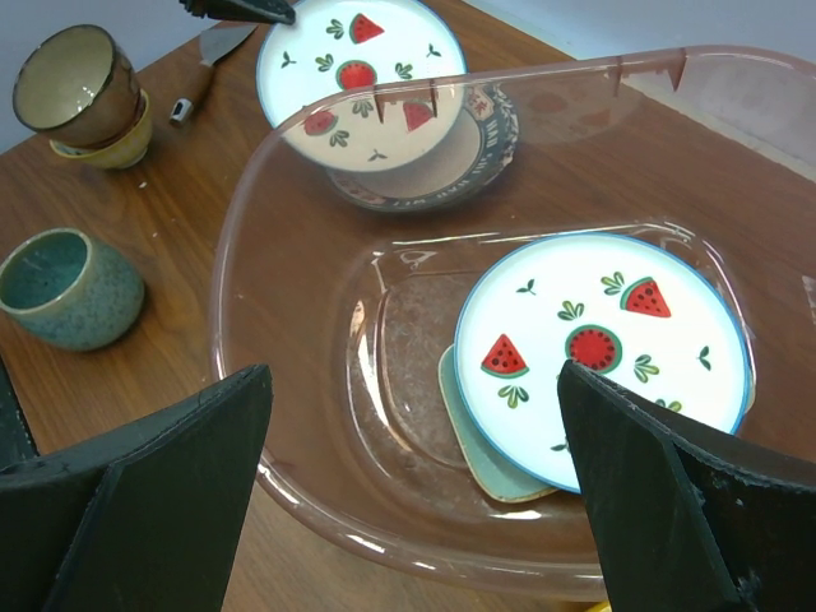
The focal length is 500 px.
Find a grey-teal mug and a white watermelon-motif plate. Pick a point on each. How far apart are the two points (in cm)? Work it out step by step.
Grey-teal mug: pixel (64, 306), depth ~ 42.6 cm
White watermelon-motif plate: pixel (607, 302), depth ~ 39.3 cm
Gap in the image plane ~ 45.2 cm
Depth gap = 42.6 - 39.3 = 3.3 cm
Distance = sqrt(gap in the image plane**2 + depth gap**2) = sqrt(45.2**2 + 3.3**2) = 45.3 cm
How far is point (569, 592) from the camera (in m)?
0.21
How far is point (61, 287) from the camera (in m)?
0.50
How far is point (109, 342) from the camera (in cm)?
48.4
